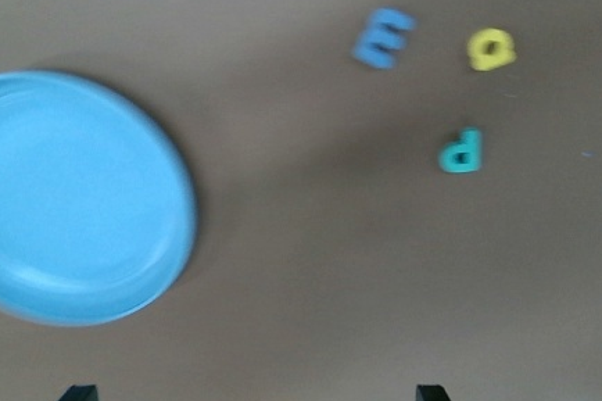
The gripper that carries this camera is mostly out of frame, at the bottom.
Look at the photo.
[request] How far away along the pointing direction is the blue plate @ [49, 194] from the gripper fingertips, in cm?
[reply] 23.6 cm
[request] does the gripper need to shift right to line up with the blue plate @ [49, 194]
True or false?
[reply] False
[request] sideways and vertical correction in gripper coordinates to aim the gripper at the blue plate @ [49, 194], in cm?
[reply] 17.0 cm to the left, 4.1 cm up
